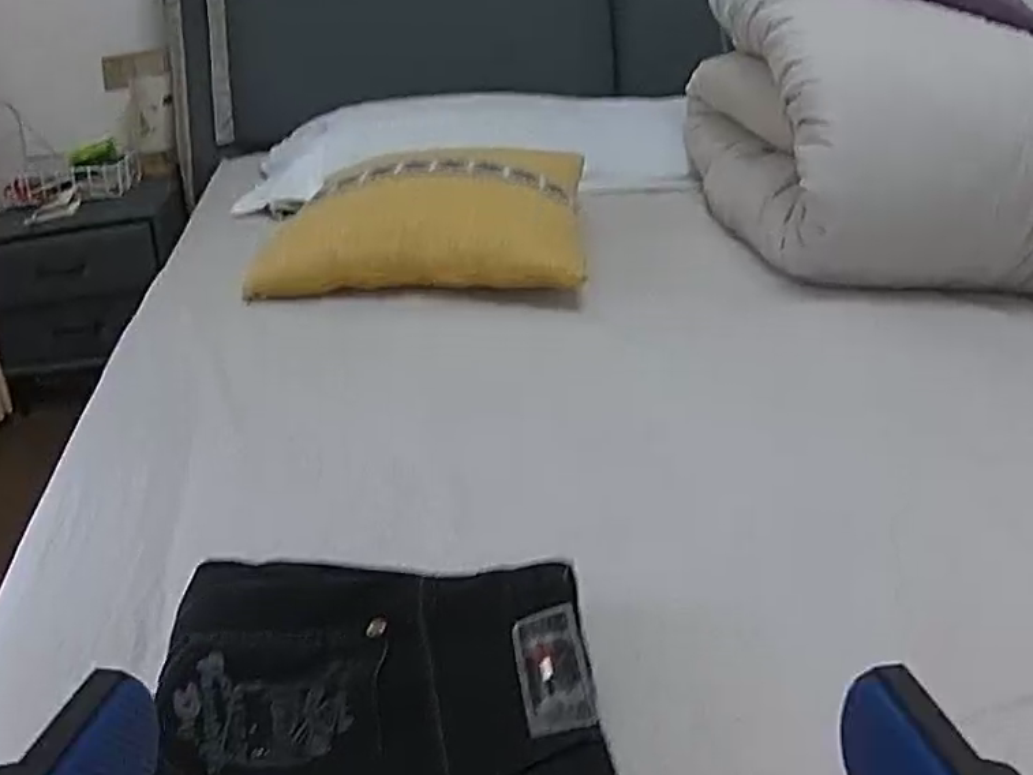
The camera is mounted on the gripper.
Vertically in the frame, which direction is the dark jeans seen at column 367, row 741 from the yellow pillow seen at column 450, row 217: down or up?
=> Down.
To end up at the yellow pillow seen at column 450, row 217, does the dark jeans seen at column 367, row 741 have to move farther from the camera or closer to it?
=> Farther.
